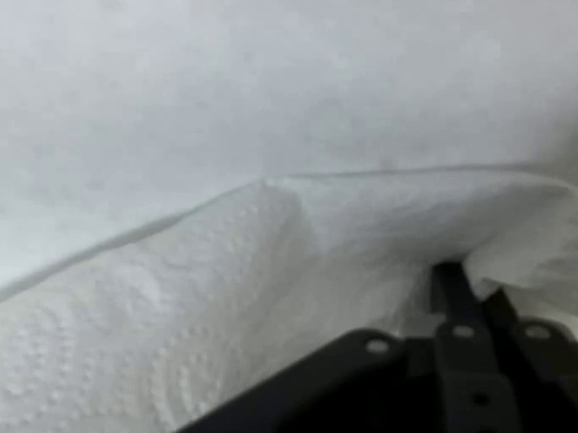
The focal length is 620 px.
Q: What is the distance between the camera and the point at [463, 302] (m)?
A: Looks like 0.139 m.
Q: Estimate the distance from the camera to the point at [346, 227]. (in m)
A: Roughly 0.149 m from the viewpoint.
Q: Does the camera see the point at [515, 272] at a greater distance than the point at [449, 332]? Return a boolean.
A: True
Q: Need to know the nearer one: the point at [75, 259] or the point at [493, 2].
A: It looks like the point at [493, 2] is nearer.
